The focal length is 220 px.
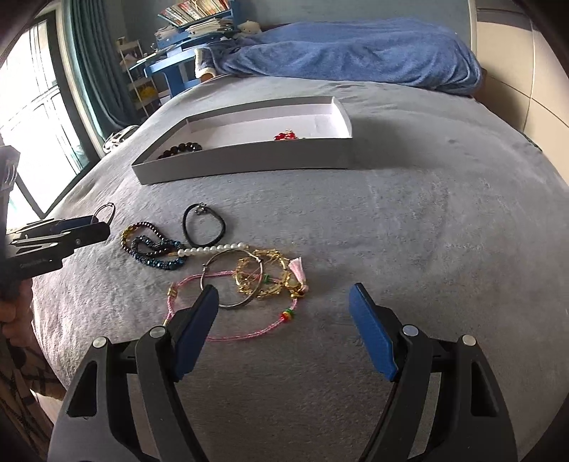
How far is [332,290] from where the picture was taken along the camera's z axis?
0.441ft

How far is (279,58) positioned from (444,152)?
0.910 meters

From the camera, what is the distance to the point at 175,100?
61.4 cm

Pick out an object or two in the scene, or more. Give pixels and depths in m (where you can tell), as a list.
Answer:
- grey shallow box [249, 162]: 0.231 m
- pearl strand [213, 250]
- window [32, 117]
- silver bangle [231, 281]
- pink cord [231, 313]

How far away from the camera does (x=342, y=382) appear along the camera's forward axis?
0.306ft

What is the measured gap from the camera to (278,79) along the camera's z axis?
0.739m

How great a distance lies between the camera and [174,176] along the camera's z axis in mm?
253

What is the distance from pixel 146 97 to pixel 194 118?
6.587 ft

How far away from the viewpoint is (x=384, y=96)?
1.502 feet

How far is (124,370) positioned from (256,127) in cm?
36.4

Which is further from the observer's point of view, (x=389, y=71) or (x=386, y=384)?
(x=389, y=71)

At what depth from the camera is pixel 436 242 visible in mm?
145

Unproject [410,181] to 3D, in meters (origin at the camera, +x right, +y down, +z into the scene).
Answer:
(0.138, -0.055, 0.201)

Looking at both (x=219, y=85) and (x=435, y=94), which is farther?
(x=219, y=85)

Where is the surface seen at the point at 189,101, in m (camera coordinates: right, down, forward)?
(-0.319, -0.457, 0.609)

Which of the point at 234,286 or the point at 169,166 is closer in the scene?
the point at 234,286

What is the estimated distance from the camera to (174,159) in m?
0.231
